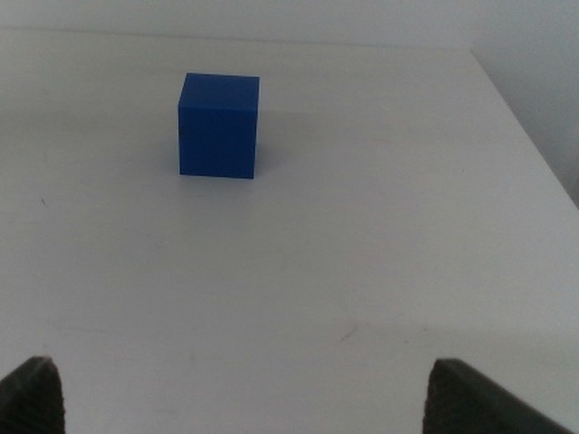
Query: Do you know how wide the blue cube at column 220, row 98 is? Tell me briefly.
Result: roughly 4.9 centimeters
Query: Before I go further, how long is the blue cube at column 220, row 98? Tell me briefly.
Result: Somewhere around 7.1 centimeters.
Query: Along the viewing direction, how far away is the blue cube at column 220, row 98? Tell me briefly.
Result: 39.2 centimeters or so.
